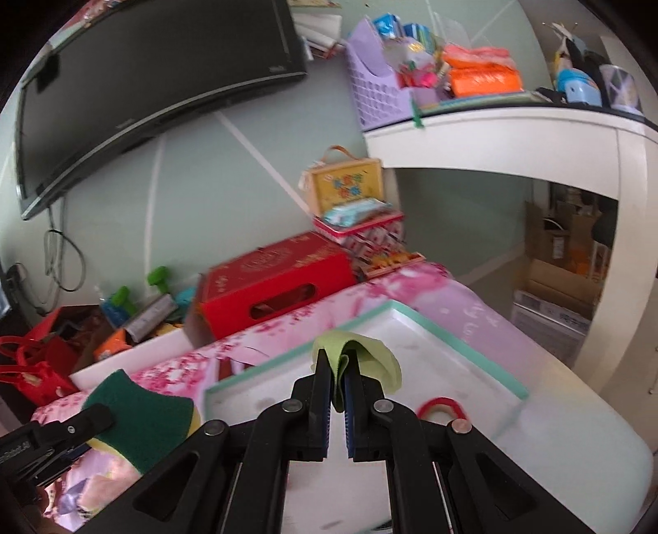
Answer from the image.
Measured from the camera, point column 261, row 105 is 22.1 in away.
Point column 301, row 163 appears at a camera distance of 26.6 in.
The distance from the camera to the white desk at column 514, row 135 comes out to 10.1 in.
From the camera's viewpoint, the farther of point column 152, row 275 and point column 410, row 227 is point column 410, row 227.
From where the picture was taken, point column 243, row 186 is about 25.5 in away.
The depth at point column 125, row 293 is 22.0 in.
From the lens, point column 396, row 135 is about 20.7 in away.
